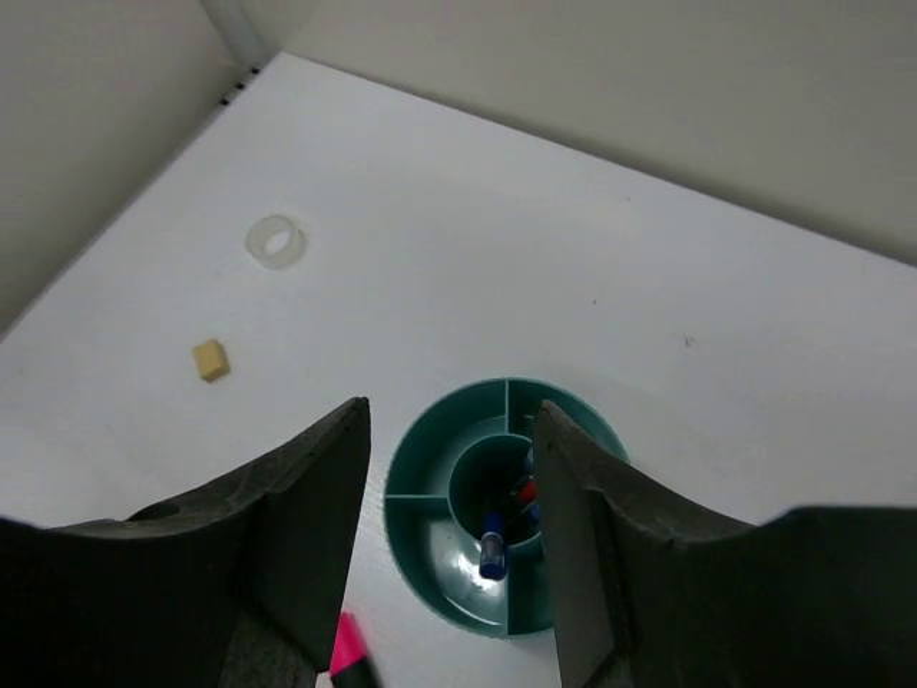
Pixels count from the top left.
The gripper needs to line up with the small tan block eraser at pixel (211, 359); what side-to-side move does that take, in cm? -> Left: 22.5 centimetres.
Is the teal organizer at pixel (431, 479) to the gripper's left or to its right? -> Left.
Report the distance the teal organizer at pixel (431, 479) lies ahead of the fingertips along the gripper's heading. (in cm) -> About 9.3 centimetres.
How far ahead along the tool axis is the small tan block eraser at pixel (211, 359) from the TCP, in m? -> About 0.222 metres.
